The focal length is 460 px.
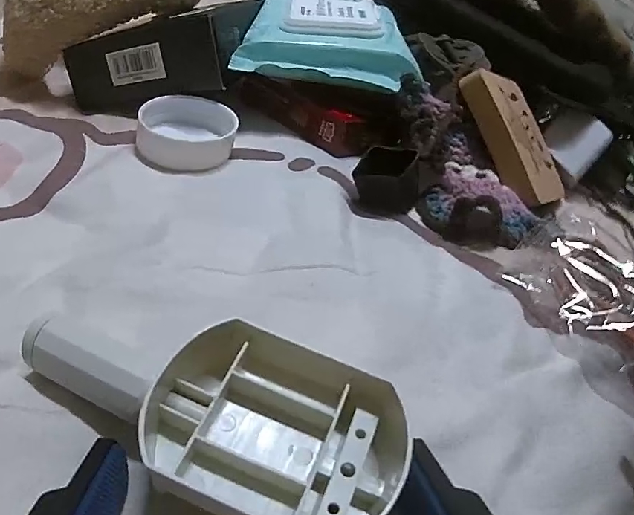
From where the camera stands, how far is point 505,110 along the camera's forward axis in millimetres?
209

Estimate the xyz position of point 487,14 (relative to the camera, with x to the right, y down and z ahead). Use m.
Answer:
(0.118, -0.165, 0.259)

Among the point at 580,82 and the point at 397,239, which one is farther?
the point at 580,82

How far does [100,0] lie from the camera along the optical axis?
19.9 cm

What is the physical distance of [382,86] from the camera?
0.228m

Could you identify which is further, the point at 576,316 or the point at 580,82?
the point at 580,82

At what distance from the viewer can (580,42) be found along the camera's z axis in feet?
0.778

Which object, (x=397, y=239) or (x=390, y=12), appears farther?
(x=390, y=12)

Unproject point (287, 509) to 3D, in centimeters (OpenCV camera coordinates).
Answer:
(-0.5, 5.5, 8.8)

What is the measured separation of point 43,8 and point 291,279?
0.207 metres

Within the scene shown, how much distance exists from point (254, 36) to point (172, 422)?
0.210 metres

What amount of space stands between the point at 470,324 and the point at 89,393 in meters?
0.125

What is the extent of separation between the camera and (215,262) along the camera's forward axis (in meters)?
0.158

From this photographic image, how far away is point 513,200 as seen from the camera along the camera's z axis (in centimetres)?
19.9

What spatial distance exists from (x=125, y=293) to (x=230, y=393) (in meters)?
0.058

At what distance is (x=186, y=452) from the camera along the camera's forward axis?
0.296 feet

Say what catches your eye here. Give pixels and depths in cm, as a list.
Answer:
- white plastic lint-roller holder [276, 441]: 9.9 cm
- black box [146, 70]: 22.0 cm
- patterned bedsheet [112, 267]: 14.8 cm

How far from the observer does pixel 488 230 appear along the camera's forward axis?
0.620ft
